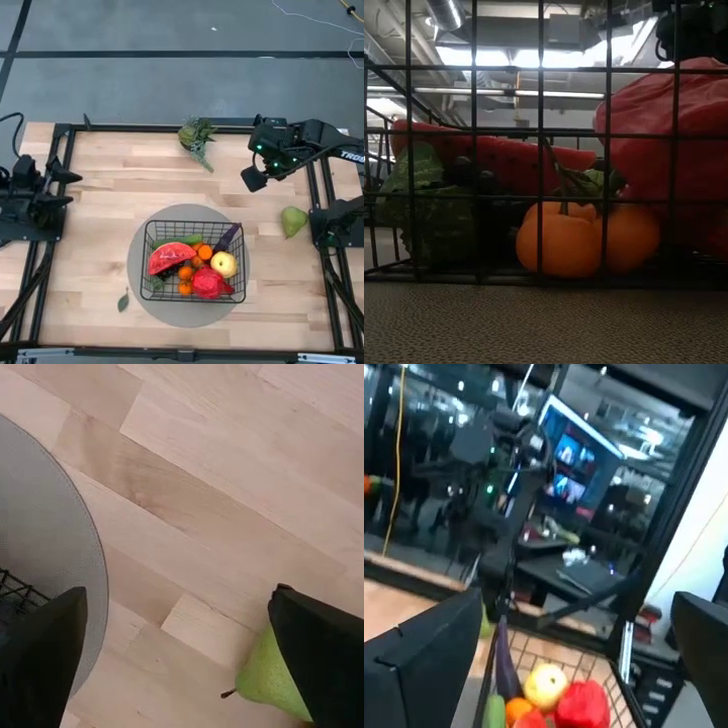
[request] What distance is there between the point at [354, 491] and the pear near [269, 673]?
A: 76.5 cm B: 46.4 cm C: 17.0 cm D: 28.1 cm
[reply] C
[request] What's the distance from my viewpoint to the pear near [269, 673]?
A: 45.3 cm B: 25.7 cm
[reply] B
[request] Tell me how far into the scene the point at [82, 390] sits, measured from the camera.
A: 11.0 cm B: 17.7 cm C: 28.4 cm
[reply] C
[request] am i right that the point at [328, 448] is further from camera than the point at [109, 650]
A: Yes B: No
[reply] B
